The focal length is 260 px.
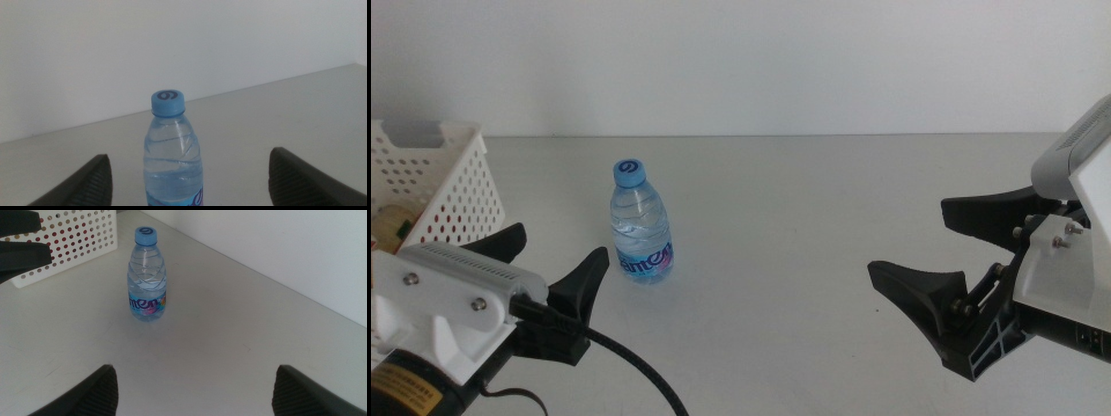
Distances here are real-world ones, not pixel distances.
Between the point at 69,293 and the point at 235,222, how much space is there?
38.1 cm

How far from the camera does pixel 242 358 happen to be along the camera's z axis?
0.431 m

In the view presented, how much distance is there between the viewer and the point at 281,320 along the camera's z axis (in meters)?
0.505

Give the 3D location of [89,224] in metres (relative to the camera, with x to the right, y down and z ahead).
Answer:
(-0.184, -0.184, 0.528)

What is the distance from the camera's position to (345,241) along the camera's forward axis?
456mm

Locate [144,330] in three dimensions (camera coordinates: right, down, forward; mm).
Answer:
(-62, 29, 459)

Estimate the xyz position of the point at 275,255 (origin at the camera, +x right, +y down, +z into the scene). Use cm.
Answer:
(20.4, -12.6, 55.4)

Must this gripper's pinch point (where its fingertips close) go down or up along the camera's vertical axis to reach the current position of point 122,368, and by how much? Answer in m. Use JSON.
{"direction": "down", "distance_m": 0.051}

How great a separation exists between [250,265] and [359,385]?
32.4 cm

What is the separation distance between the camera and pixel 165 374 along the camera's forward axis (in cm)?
39.6

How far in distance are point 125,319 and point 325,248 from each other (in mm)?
394

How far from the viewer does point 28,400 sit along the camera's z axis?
350 mm

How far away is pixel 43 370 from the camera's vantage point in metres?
0.386

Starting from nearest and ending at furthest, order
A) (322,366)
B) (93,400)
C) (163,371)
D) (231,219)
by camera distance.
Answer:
(93,400) → (163,371) → (322,366) → (231,219)

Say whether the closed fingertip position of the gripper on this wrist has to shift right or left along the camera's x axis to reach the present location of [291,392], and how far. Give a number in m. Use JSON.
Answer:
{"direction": "right", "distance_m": 0.036}

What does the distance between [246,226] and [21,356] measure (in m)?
0.491

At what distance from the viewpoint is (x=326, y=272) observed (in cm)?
50.7

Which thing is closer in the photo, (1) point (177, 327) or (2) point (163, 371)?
(2) point (163, 371)

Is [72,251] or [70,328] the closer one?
[70,328]

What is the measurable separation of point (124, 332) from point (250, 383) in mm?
224

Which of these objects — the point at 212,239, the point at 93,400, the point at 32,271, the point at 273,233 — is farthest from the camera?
the point at 212,239

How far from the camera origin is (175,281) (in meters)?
0.569

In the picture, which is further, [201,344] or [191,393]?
[201,344]

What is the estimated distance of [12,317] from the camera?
1.500 ft

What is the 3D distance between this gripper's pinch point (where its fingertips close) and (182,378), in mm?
282

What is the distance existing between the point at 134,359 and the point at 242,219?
0.374 meters

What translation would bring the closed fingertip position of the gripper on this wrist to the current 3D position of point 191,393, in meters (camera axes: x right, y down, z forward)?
(0.010, 0.084, 0.257)
